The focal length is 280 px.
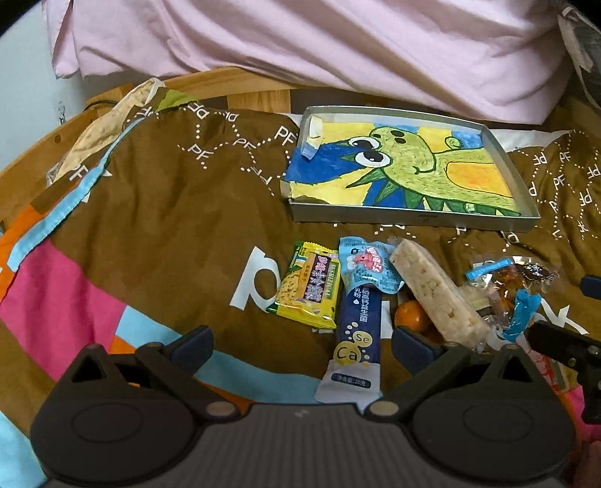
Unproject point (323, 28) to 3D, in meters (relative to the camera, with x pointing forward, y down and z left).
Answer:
(0.343, -0.387, -0.033)

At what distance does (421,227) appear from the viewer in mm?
329

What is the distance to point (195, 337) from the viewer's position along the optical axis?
4.48 inches

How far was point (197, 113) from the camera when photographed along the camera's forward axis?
1.106 feet

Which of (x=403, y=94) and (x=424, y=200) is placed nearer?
(x=424, y=200)

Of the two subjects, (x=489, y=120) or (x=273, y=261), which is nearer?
(x=273, y=261)

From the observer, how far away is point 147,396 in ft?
0.188

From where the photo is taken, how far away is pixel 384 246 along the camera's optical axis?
30.9 cm

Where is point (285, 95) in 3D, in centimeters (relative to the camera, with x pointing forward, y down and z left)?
(44.6, -30.2, 3.3)

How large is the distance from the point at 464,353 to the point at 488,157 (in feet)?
1.558

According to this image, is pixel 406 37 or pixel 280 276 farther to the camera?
pixel 406 37

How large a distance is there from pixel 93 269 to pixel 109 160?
0.130m

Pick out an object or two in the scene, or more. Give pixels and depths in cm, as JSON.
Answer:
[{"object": "pink sheet", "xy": [301, 48], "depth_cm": 36.6}, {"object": "wooden bed rail", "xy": [240, 89], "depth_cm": 42.9}, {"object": "pale rice bar", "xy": [438, 297], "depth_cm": 20.9}, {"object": "shallow metal tray", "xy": [413, 215], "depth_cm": 31.4}, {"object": "yellow packet", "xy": [310, 288], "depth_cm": 24.9}, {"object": "dark blue stick pack", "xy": [356, 330], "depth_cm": 21.7}]

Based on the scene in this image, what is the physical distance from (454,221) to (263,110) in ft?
1.261

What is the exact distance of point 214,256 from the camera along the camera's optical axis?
0.234 meters

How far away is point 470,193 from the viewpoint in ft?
1.154

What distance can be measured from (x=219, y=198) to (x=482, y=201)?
0.359m

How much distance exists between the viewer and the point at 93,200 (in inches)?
8.24
